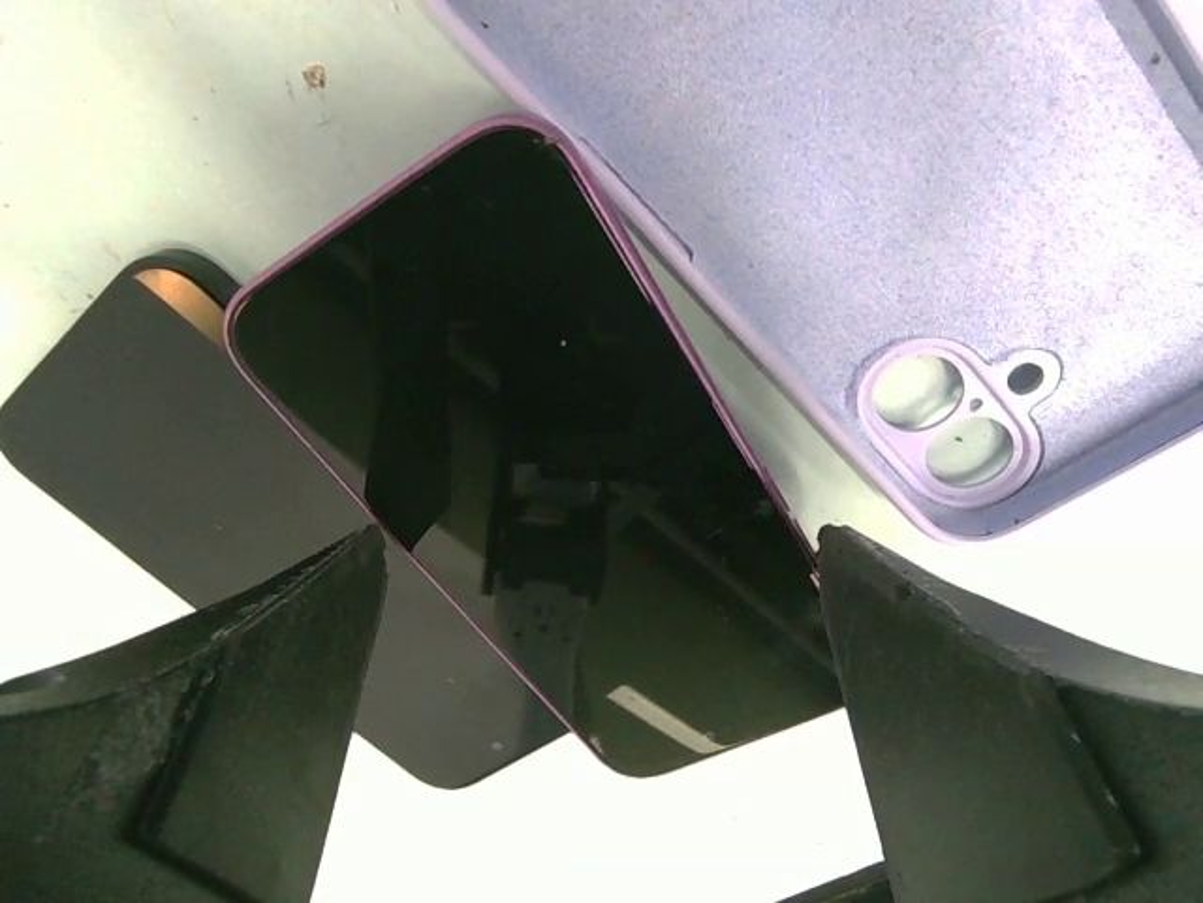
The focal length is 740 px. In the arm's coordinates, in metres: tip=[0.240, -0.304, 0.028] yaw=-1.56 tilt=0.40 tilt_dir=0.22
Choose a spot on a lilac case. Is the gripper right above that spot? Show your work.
Lilac case: pixel (959, 183)
Spot straight below the gripper: (599, 540)
Gap right in the picture: about 0.061 m
Gap up in the picture: about 0.068 m
Picture right, in the arm's axes = (cos(yaw), sin(yaw)) = (cos(-1.56), sin(-1.56)) = (0.011, -1.000)
Picture up, in the arm's axes = (-sin(yaw), cos(yaw)) = (1.000, 0.011)
Move = gap right * picture right + gap up * picture up = 0.061 * (0.011, -1.000) + 0.068 * (1.000, 0.011) = (0.069, -0.060) m
Goal = tip + move = (0.240, -0.304) + (0.069, -0.060) = (0.309, -0.364) m
Length of the move = sqrt(0.069^2 + (-0.060)^2) = 0.091 m
Lined up (within 0.02 m)? 0.091 >= 0.02, so no
